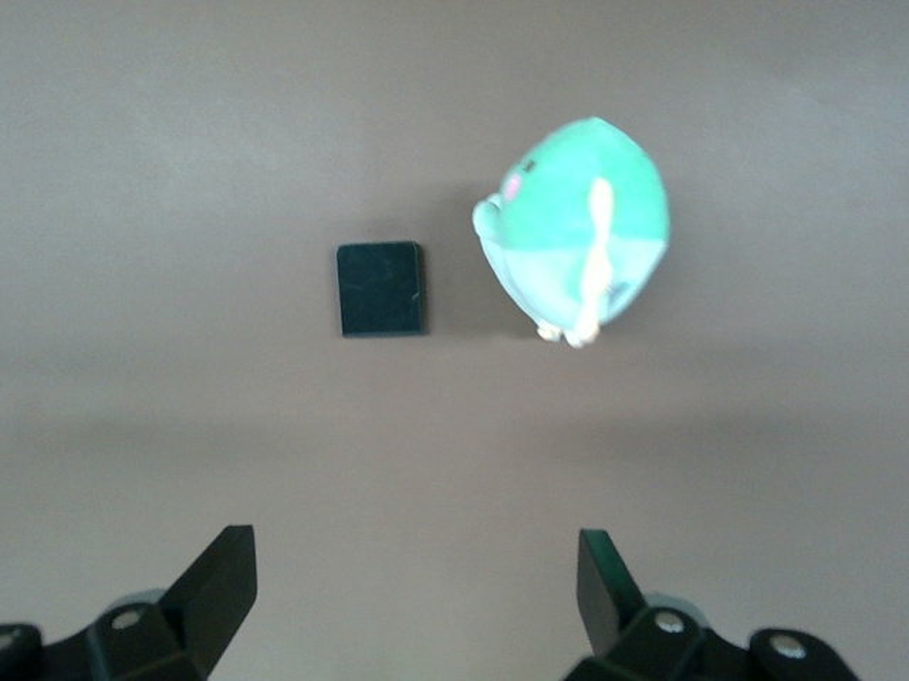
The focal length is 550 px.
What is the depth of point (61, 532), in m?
0.556
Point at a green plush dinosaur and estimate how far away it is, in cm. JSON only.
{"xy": [583, 227], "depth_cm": 31.0}
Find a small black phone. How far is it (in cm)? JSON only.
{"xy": [379, 287], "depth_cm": 48.1}
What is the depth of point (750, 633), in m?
0.546
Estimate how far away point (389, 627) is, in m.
0.567
